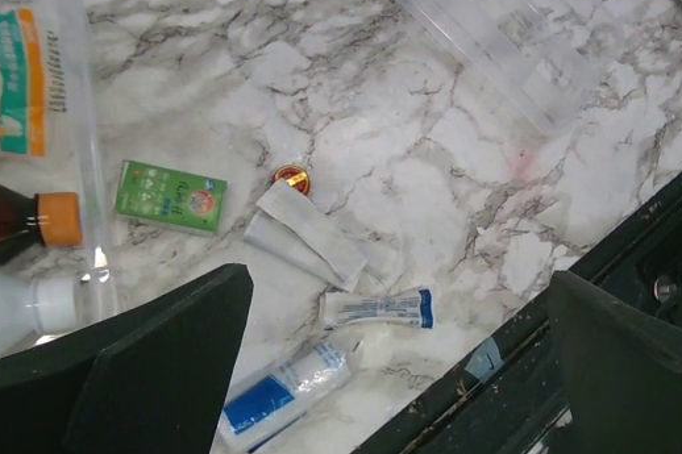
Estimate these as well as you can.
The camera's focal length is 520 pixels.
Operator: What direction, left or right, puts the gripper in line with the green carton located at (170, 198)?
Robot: Left.
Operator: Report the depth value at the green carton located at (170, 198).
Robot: About 30.9 centimetres.
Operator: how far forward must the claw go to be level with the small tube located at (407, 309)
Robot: About 10.8 centimetres.
